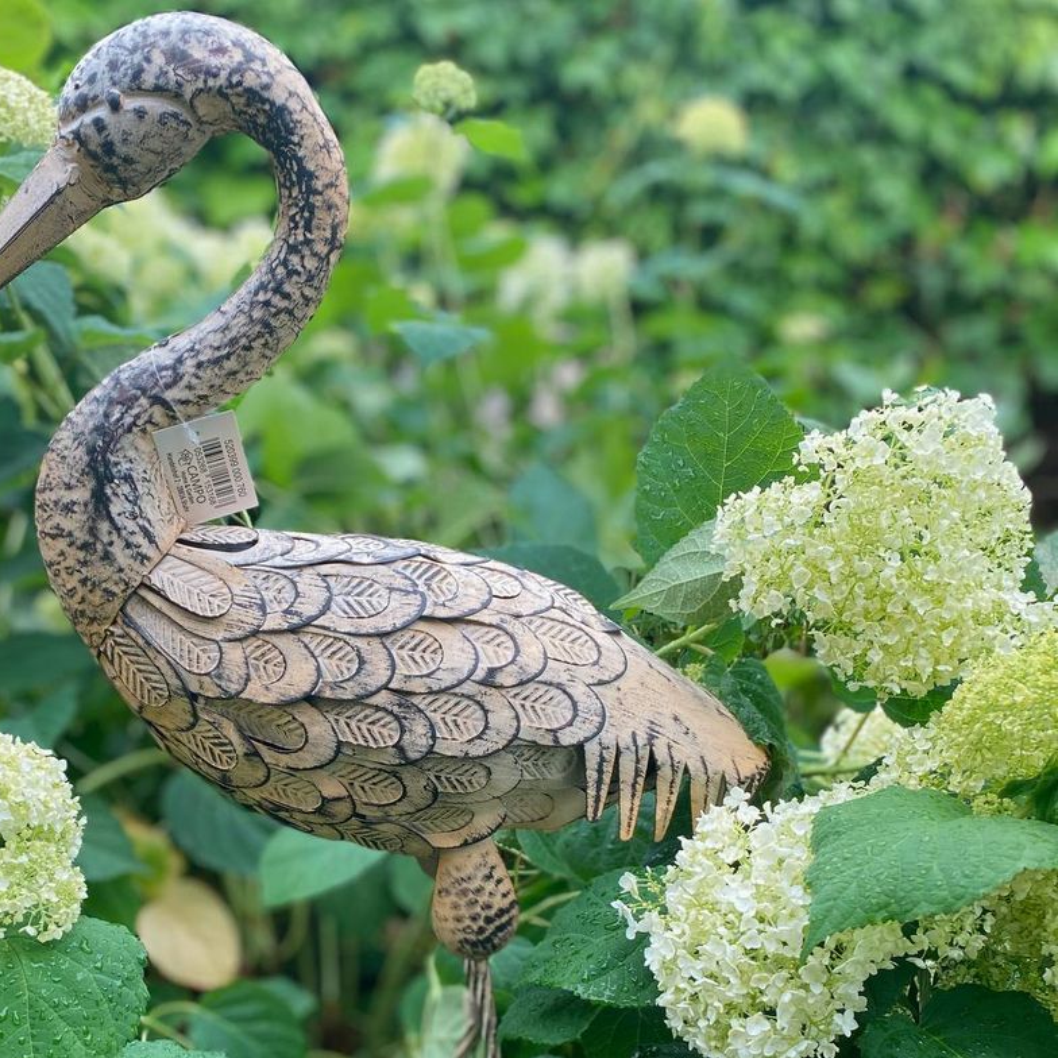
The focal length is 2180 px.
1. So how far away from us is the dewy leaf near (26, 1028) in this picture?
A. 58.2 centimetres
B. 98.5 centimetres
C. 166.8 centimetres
B
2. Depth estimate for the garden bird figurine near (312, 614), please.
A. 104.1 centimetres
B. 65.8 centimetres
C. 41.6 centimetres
A
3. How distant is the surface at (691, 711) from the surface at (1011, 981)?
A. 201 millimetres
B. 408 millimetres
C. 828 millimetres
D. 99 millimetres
A
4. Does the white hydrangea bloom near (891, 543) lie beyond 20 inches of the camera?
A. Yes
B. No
A
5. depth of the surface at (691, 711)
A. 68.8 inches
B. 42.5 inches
B
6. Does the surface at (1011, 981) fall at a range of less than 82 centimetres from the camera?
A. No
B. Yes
A
